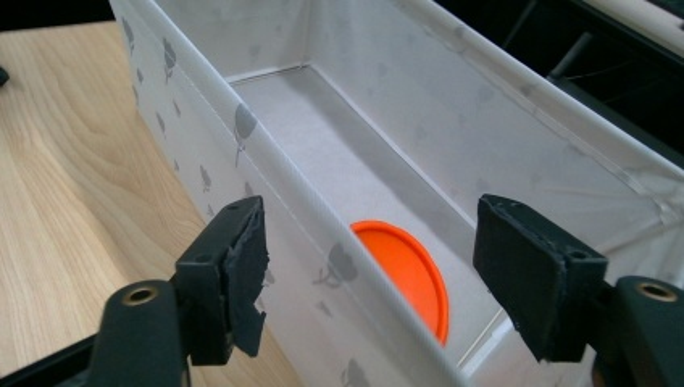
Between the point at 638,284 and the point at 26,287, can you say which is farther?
the point at 26,287

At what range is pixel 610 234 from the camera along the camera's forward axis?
320mm

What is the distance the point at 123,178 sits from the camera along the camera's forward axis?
0.366 meters

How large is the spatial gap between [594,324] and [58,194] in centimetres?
42.5

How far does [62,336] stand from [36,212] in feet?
0.416

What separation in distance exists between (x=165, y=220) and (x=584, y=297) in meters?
0.359

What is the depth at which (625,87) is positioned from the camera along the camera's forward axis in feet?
4.276

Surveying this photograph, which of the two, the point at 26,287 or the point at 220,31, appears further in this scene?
the point at 220,31

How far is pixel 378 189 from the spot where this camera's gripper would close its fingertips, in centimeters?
32.8

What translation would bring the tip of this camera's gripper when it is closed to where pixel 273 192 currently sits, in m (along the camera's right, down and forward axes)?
(-0.046, -0.007, 0.077)

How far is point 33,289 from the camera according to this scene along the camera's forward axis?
0.285 m

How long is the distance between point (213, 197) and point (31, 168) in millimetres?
217

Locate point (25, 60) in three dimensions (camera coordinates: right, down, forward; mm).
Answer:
(-392, -165, 433)

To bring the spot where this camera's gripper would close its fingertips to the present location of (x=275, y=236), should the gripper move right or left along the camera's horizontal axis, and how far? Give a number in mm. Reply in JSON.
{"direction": "left", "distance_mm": 48}

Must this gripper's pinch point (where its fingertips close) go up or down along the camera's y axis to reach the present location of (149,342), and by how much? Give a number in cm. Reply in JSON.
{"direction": "down", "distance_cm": 1.7}

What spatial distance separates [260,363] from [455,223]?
0.897ft

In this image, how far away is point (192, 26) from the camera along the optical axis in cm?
40.7

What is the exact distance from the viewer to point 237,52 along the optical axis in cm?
46.9

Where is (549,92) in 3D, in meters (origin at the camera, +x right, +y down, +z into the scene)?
(0.188, -0.091, 0.316)

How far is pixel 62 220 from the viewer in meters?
0.324

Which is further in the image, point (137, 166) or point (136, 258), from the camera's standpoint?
point (137, 166)

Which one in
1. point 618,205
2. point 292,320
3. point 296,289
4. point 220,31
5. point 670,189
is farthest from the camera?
point 220,31

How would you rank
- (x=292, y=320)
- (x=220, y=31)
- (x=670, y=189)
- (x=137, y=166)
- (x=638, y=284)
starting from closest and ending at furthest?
1. (x=638, y=284)
2. (x=292, y=320)
3. (x=670, y=189)
4. (x=137, y=166)
5. (x=220, y=31)

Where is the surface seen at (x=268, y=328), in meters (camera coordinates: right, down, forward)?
(-0.065, 0.120, 0.310)

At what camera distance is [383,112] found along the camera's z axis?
48.6 cm

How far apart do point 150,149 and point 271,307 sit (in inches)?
9.67

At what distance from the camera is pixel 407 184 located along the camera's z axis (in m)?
0.453
